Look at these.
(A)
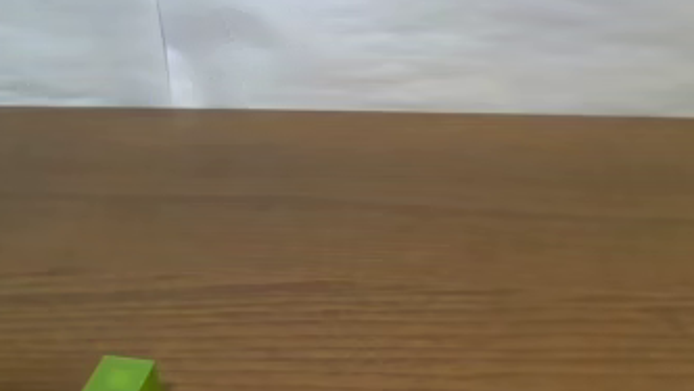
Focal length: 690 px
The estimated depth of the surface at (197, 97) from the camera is 65cm.
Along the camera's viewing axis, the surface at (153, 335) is 37cm out.
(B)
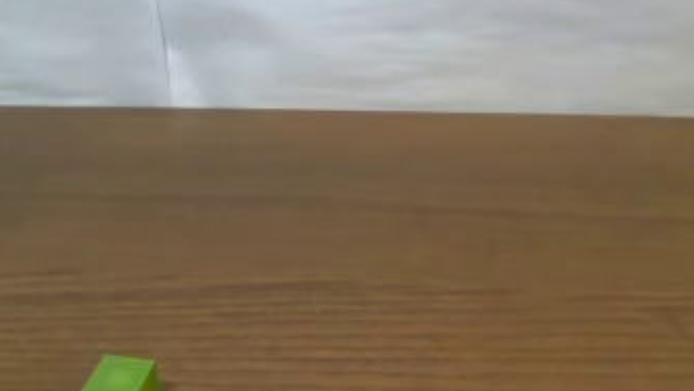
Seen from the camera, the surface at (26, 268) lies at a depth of 43cm.
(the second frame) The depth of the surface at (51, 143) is 60cm.
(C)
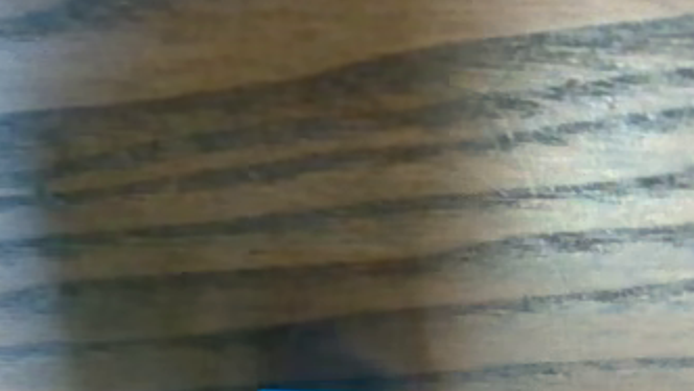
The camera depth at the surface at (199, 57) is 8cm.
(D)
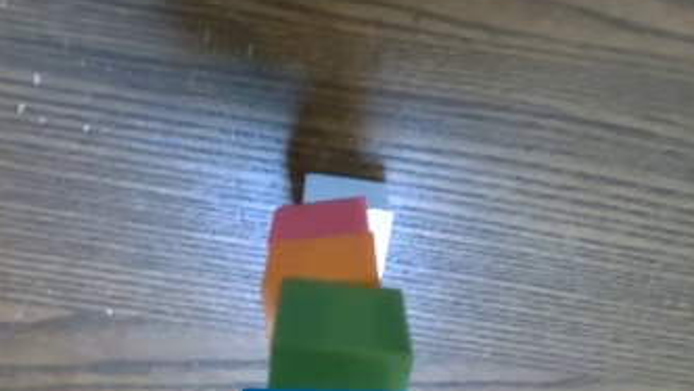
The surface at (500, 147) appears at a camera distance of 22cm.
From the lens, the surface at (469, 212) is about 22cm away.
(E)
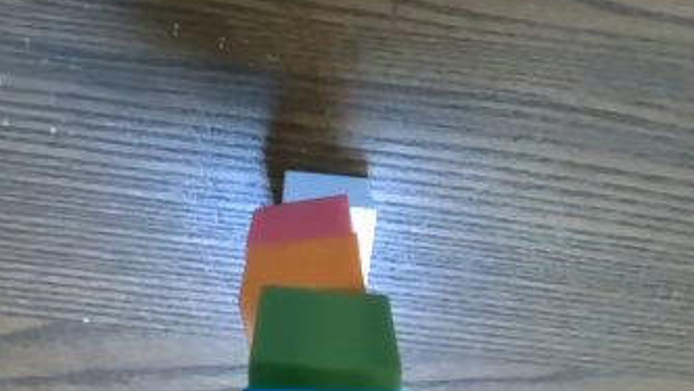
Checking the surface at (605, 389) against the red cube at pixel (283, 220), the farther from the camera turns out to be the surface at (605, 389).
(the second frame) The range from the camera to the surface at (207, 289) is 41cm.
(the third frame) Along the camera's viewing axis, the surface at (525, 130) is 9cm out.
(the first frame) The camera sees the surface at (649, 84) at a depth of 62cm.
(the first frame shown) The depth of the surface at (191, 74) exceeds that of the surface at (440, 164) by 9cm.
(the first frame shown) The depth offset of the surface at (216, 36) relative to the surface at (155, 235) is 16cm.
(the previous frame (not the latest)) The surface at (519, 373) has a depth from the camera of 24cm.
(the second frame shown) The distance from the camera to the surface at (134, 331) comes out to 37cm.
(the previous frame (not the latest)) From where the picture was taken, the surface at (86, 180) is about 22cm away.
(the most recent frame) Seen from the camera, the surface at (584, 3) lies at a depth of 20cm.
